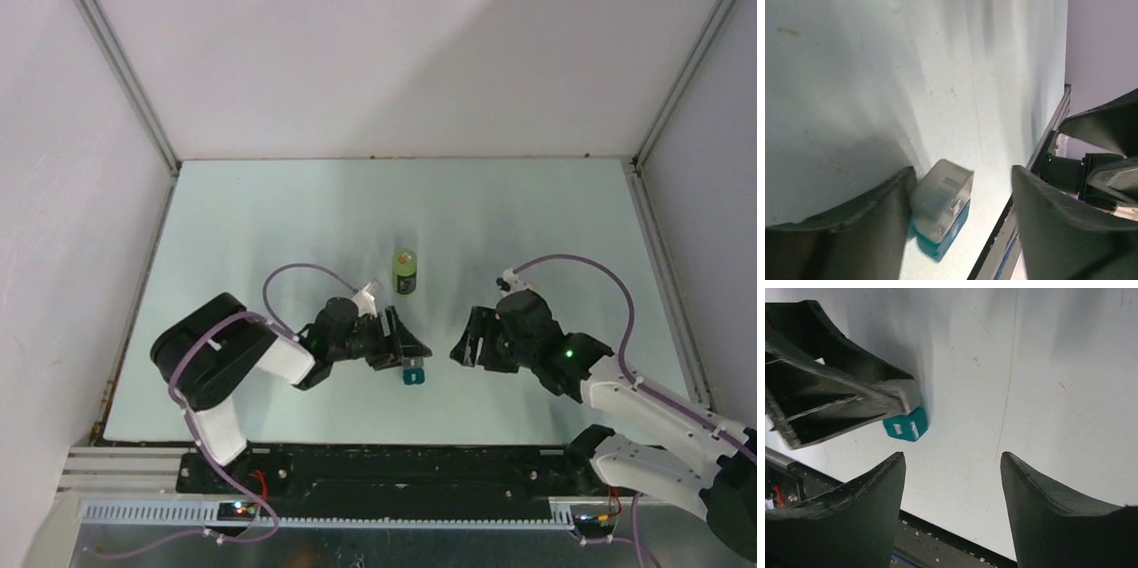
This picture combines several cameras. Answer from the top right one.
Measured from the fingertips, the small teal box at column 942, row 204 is 1.1 in away.
